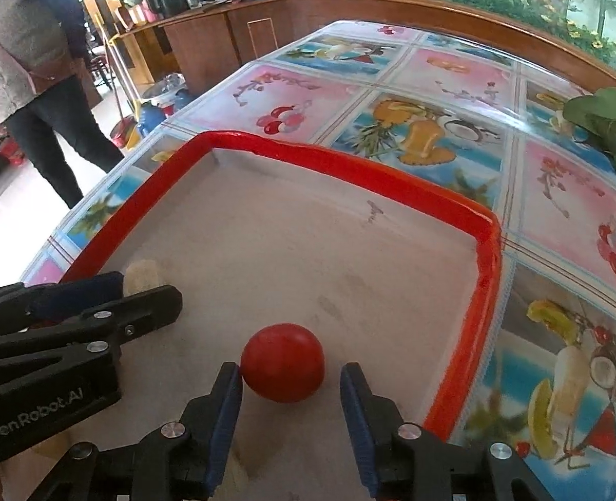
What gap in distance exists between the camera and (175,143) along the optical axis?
0.24m

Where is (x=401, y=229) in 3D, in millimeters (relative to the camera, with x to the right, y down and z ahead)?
(51, -12, 168)

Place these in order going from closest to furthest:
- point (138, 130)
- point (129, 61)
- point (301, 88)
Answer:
point (301, 88)
point (138, 130)
point (129, 61)

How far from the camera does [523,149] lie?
21.2cm

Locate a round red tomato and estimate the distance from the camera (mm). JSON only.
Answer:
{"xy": [282, 370], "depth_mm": 105}

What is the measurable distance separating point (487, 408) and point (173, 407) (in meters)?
0.14

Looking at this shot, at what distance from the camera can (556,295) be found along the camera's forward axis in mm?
137

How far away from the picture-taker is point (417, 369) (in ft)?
0.41

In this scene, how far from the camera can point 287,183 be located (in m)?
0.20

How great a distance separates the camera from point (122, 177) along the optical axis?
22.6 cm

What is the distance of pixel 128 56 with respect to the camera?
1.45m

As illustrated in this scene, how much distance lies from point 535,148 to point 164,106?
5.326ft

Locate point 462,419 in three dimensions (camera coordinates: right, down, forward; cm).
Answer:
(6.9, 7.0, 11.1)

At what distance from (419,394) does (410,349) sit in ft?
0.07

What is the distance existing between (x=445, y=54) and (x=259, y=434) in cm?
43.7

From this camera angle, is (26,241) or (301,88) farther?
(26,241)

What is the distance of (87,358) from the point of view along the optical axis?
0.07 m

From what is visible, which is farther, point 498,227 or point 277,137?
point 277,137
